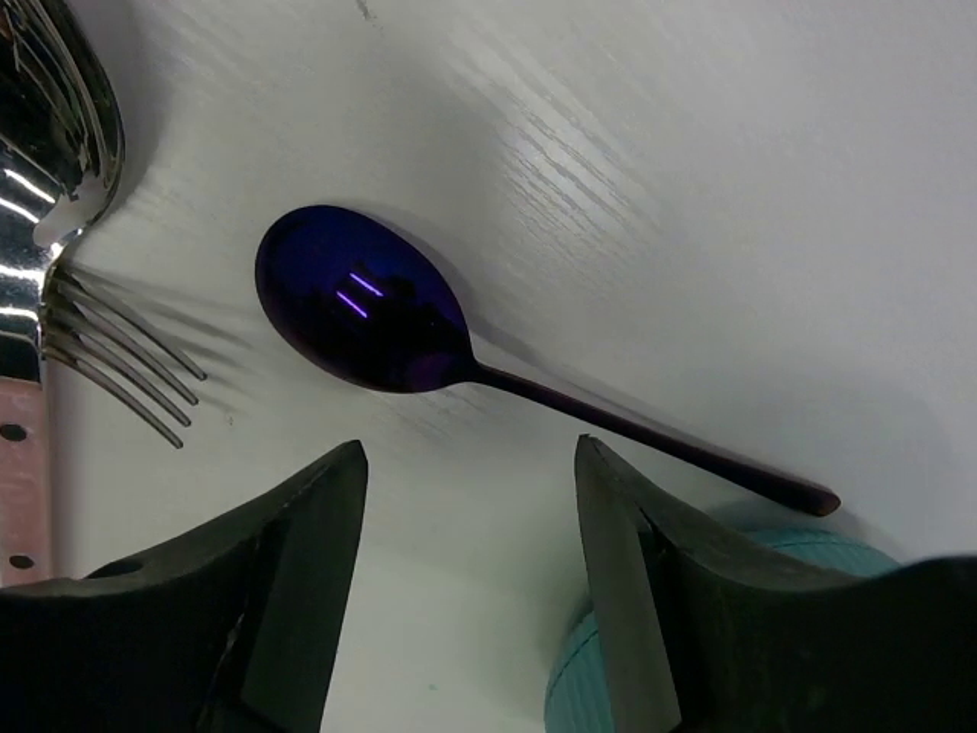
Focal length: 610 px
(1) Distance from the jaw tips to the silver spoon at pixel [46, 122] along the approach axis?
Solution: 2.1 cm
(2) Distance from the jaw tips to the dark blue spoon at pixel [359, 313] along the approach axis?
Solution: 2.2 cm
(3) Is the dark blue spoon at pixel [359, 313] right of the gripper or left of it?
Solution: left
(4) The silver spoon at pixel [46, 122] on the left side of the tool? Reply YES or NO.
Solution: YES
